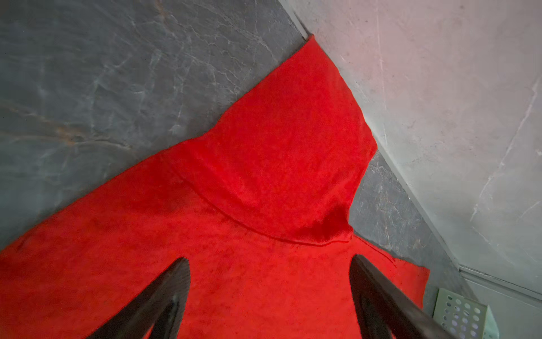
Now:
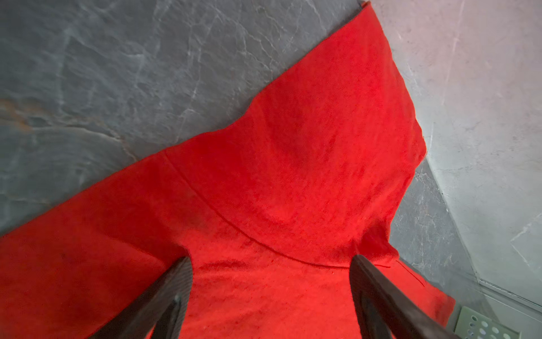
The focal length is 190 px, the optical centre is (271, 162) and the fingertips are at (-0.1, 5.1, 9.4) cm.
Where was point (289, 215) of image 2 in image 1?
[257, 199]
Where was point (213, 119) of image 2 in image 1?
[193, 130]
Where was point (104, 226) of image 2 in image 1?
[121, 205]
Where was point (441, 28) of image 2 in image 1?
[369, 52]
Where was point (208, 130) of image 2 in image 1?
[190, 138]
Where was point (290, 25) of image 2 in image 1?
[248, 60]
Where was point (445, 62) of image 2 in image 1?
[378, 76]
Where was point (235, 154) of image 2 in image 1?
[210, 153]
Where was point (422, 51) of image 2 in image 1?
[361, 69]
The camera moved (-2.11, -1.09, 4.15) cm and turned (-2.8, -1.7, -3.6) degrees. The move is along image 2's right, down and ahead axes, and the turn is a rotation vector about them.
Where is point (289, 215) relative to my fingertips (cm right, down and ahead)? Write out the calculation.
Same point in image 1: (257, 199)
Lens distortion: small
With the camera's turn undone = (257, 199) rotated by (2.8, 1.7, 3.6) degrees = (261, 189)
Disparity in x = 261 - 289 = -28 px
Pixels from centre = 261 - 271 = -10 px
Depth = (focal length × move right - pixels from centre × move ahead) / disparity = (190 × (-2.11) - (-10) × 4.15) / (-28) = (-400.9 - (-41.5)) / (-28) = -359.4 / (-28) = 12.8 cm
Right of the camera ≈ 1.2 cm
Down from the camera ≈ 3.3 cm
Offset = (right, down, depth) - fingertips = (1.2, 3.3, 12.8) - (-0.1, 5.1, 9.4) = (1.3, -1.8, 3.4) cm
Is that point where the fingertips would close? no
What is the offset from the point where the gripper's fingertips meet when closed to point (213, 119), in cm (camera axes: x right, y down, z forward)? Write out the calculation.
Same point in image 1: (193, 130)
Lens distortion: small
With the camera's turn undone = (193, 130) rotated by (2.8, 1.7, 3.6) degrees = (201, 116)
Disparity in x = 201 - 213 = -12 px
Pixels from centre = 201 - 271 = -70 px
Depth = (focal length × move right - pixels from centre × move ahead) / disparity = (190 × (-2.11) - (-70) × 4.15) / (-12) = (-400.9 - (-290.5)) / (-12) = -110.4 / (-12) = 9.2 cm
Right of the camera = (x - centre x) × depth / focal length = (213 - 271) × 9.2 / 190 = -2.8 cm
Down from the camera = (y - centre y) × depth / focal length = (119 - 162) × 9.2 / 190 = -2.1 cm
Offset = (right, down, depth) - fingertips = (-2.8, -2.1, 9.2) - (-0.1, 5.1, 9.4) = (-2.7, -7.2, -0.2) cm
Is that point where the fingertips would close? no
